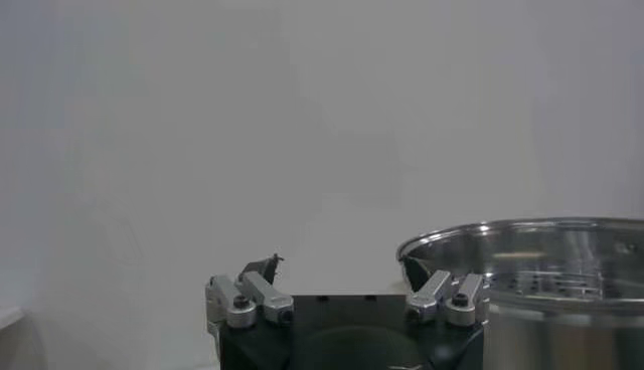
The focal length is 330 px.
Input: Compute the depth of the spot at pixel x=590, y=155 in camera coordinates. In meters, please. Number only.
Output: 0.657
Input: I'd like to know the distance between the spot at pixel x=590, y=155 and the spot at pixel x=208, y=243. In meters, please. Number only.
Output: 0.764
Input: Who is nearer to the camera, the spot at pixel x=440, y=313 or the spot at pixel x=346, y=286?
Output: spot at pixel x=440, y=313
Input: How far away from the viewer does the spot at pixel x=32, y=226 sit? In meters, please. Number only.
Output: 0.562
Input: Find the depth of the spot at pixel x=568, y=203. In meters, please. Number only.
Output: 0.664
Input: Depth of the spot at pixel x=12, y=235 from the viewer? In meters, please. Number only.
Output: 0.560
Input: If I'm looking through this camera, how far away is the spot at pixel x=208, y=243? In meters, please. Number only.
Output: 0.599
